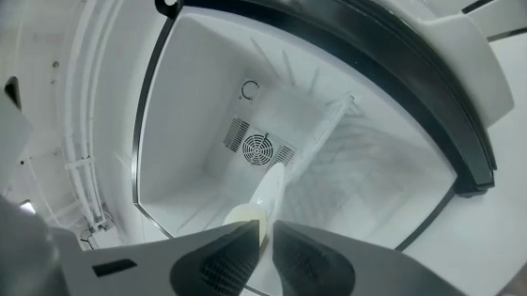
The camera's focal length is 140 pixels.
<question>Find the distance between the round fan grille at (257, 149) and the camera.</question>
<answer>around 35.4 centimetres</answer>
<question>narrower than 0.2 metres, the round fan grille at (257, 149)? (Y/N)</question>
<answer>Y</answer>
